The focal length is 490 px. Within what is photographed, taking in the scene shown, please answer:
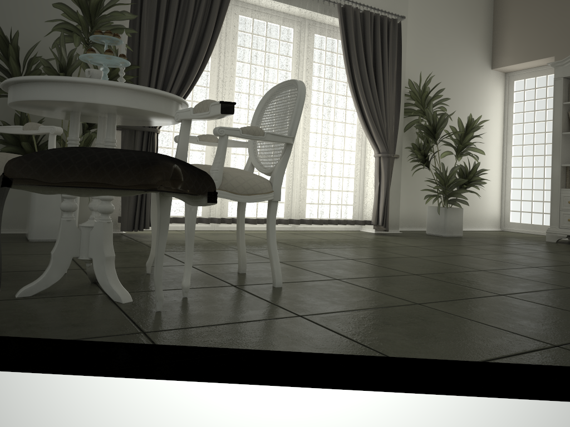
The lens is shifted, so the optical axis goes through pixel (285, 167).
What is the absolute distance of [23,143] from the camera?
359 cm

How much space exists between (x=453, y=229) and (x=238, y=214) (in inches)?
161

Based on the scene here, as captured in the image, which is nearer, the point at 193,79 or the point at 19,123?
the point at 19,123

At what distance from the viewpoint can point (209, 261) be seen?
3052mm

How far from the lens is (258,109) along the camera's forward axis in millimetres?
2791

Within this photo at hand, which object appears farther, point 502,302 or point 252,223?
point 252,223

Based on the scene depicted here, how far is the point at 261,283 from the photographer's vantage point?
95.6 inches

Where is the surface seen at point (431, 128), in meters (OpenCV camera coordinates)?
(1.76, -0.47, 5.91)

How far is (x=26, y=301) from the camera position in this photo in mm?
1856

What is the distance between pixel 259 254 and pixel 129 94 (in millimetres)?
1942

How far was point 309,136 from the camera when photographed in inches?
216

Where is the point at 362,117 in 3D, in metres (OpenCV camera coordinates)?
(0.88, -0.57, 5.60)

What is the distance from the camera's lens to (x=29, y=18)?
4093 millimetres

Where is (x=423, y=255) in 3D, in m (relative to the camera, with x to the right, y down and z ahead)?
(1.11, 0.71, 3.94)

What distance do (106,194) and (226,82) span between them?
341 cm

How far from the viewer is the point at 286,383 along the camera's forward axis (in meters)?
1.45

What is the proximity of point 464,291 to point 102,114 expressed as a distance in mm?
1932

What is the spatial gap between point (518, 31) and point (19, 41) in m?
6.58

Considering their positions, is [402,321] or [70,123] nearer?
[402,321]

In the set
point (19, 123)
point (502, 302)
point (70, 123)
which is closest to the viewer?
point (70, 123)

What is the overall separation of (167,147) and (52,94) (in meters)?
2.87

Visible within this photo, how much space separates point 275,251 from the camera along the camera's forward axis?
237cm

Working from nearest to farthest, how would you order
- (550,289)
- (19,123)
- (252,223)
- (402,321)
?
(402,321) < (550,289) < (19,123) < (252,223)
